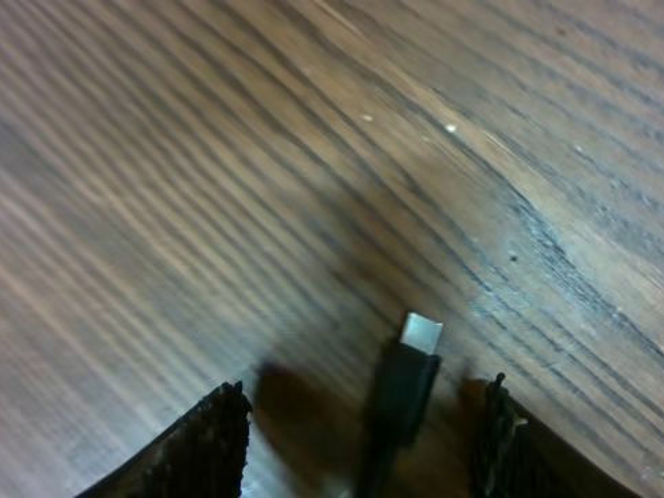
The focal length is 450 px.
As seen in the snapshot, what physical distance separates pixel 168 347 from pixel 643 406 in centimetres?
11.2

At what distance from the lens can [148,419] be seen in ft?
0.374

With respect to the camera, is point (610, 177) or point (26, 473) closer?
point (610, 177)

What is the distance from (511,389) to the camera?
0.327 ft

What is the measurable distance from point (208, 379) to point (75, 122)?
7.4 cm

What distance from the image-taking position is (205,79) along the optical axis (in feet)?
0.377

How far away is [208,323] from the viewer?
112 mm

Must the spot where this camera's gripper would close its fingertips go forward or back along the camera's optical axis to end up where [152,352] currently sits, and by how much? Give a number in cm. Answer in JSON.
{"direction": "forward", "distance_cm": 2.0}

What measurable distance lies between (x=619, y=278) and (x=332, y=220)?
0.068 metres

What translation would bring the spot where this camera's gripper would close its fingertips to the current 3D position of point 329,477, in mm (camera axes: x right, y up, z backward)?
(-9, -20, -11)

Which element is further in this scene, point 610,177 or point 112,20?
point 112,20

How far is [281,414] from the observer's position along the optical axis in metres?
0.108

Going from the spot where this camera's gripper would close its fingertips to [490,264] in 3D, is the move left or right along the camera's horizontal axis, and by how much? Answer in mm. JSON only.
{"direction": "right", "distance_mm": 29}

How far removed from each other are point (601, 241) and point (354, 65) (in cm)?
7.2

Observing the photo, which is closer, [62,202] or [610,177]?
[610,177]

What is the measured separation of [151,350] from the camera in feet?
0.376

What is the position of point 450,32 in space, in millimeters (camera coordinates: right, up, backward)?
(29, 52, -105)

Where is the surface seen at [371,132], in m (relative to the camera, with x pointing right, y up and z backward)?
(0.010, 0.028, -0.108)

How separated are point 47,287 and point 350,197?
81mm

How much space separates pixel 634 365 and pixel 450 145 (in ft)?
0.215

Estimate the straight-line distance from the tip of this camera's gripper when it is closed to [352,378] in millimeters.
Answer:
12

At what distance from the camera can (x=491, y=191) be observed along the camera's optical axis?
102mm

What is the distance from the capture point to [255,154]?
0.112 meters

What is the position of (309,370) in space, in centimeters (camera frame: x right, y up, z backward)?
(-0.5, -2.9, -10.8)

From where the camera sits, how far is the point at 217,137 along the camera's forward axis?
11.4 centimetres
